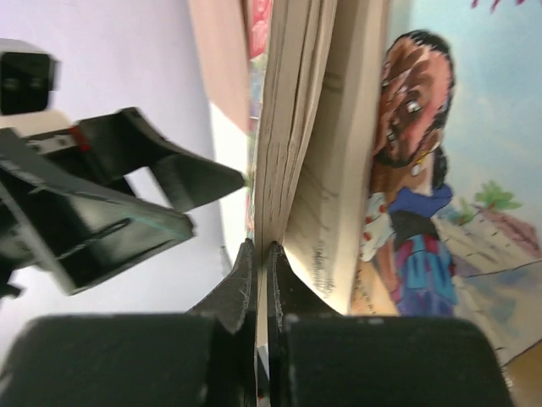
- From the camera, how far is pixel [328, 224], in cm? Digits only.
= 16.5
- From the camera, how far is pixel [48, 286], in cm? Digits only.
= 68.6
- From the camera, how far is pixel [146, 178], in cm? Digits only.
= 65.9
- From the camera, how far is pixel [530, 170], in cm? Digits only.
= 7.5
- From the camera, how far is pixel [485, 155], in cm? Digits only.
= 8.6
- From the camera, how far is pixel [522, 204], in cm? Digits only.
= 7.8
